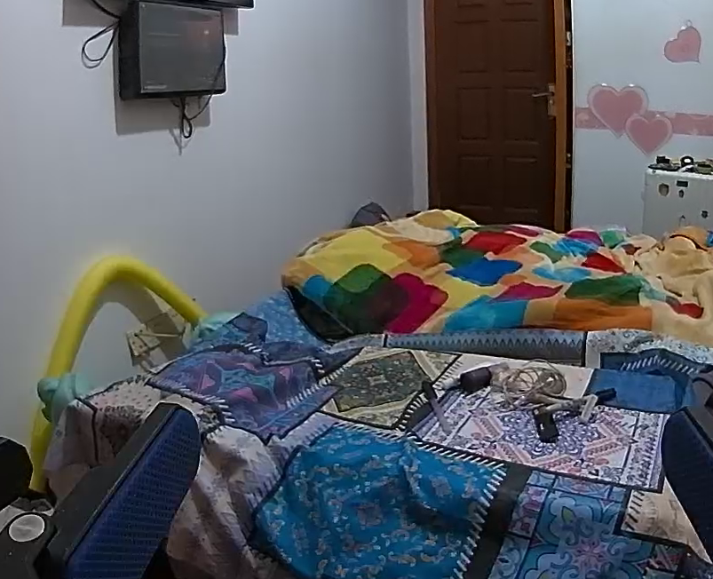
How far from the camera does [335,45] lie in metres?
2.365

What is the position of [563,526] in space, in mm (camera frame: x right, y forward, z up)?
(209, 508, -252)

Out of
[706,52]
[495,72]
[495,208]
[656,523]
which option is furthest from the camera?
[495,208]

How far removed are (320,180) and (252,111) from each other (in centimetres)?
55.1

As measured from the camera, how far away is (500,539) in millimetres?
533

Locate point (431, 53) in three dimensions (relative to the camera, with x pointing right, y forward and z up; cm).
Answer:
(43.1, 307.6, 142.0)

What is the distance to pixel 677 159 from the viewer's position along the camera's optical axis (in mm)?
1942

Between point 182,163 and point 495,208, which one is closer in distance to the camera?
point 182,163

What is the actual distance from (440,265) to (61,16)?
116.8cm

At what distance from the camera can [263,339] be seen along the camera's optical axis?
101.9 centimetres

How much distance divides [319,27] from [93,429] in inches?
79.69

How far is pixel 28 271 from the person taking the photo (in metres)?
1.200

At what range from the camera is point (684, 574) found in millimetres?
428

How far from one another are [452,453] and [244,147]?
1.556 metres

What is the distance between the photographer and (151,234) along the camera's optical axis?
157.5 cm

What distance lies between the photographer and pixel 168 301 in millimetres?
1572

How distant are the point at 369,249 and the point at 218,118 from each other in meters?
0.869

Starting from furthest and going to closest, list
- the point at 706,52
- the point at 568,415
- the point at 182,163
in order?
the point at 706,52 > the point at 182,163 > the point at 568,415

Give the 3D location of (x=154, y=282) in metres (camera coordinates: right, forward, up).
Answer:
(-0.585, 1.517, 0.014)

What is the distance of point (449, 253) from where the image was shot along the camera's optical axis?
132.3cm

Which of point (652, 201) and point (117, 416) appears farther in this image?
point (652, 201)

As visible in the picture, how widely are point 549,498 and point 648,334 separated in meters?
0.426

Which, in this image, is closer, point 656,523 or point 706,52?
point 656,523
